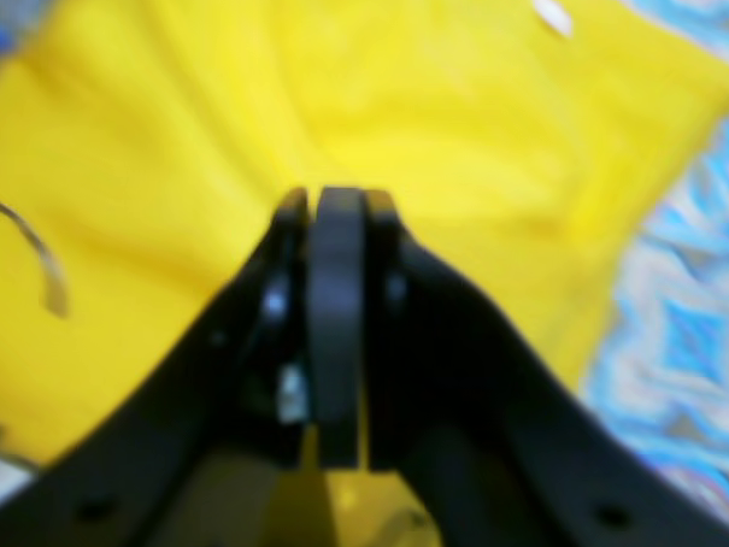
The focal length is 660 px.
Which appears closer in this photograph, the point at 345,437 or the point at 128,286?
the point at 345,437

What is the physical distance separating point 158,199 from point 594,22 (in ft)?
0.63

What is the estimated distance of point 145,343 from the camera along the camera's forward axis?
21.0cm

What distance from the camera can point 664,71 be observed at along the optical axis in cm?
28.3

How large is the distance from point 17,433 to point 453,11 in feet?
0.71

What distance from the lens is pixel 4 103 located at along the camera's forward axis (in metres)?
0.21

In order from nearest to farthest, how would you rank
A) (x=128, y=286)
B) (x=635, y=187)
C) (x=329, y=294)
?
(x=329, y=294)
(x=128, y=286)
(x=635, y=187)

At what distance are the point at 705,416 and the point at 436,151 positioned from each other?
0.15 metres

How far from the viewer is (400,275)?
0.10m

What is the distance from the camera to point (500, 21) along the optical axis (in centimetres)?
26.6

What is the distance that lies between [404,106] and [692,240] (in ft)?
0.43

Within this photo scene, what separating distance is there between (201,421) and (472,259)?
18.6 centimetres

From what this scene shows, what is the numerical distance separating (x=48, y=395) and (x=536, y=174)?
189 millimetres

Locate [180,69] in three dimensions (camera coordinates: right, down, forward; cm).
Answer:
(-6.2, -6.9, 22.1)

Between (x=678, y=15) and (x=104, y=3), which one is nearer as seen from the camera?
(x=104, y=3)

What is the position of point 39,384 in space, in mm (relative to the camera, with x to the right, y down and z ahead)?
(-101, 34, 201)

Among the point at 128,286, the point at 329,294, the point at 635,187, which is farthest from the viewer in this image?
the point at 635,187

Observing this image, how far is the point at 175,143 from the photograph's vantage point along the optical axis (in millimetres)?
220

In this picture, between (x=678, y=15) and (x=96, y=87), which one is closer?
(x=96, y=87)

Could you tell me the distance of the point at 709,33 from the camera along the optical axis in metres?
0.29

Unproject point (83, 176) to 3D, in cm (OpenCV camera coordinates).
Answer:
(-9.2, -3.2, 21.4)

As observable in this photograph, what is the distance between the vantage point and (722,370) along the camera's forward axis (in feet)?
0.87

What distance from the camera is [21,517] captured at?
0.183 ft
